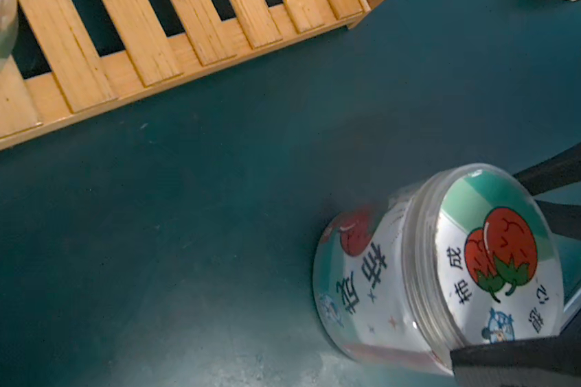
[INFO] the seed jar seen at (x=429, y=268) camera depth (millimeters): 169
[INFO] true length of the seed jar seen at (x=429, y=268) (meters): 0.111
